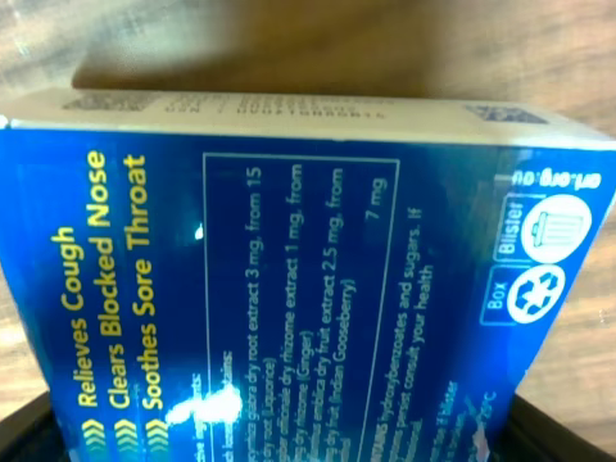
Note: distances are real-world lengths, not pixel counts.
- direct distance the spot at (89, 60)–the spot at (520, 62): 3.1 inches
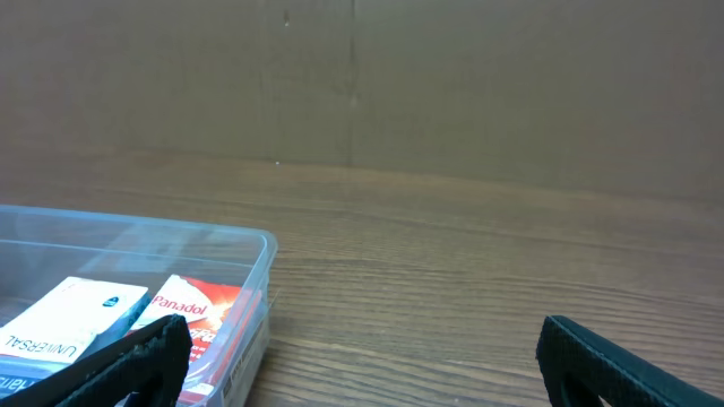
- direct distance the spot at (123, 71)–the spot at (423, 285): 23.6 inches
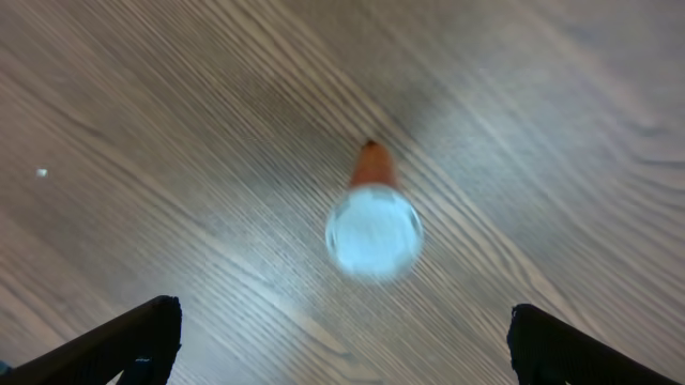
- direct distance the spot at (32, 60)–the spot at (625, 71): 16.3 inches
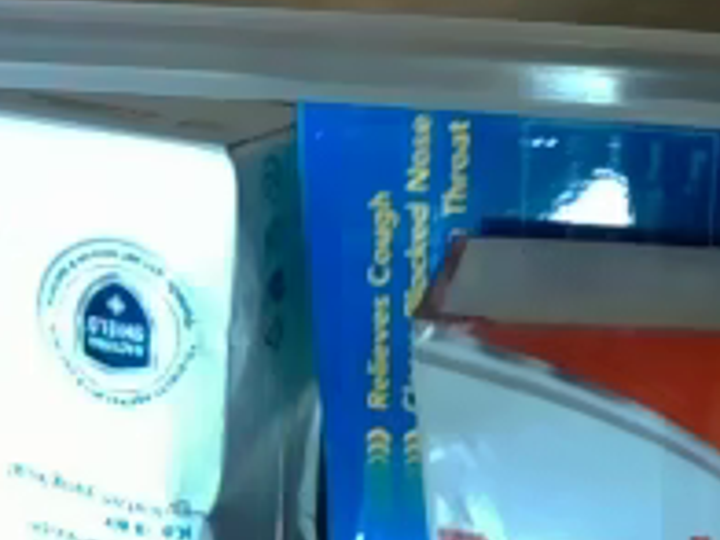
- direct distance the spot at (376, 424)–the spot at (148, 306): 1.3 inches
